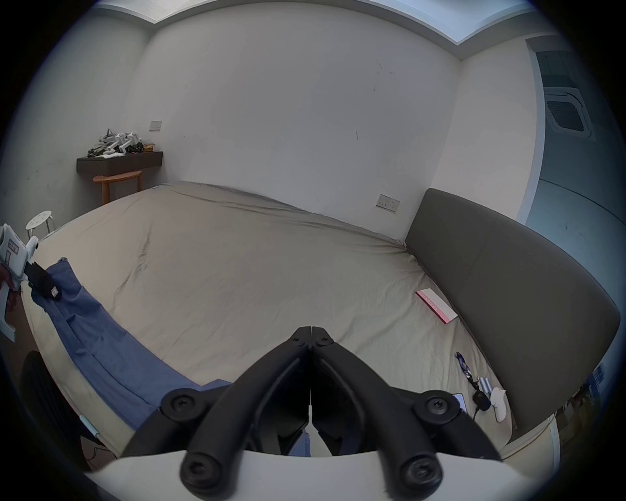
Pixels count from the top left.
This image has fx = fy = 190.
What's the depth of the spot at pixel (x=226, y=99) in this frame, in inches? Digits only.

39.1

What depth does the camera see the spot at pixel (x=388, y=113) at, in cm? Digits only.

101.1

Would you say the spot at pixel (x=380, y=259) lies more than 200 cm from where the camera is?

nope

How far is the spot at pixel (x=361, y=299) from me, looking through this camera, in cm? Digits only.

61.3

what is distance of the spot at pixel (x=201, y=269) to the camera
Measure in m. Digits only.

0.501

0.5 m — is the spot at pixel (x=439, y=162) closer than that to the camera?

nope

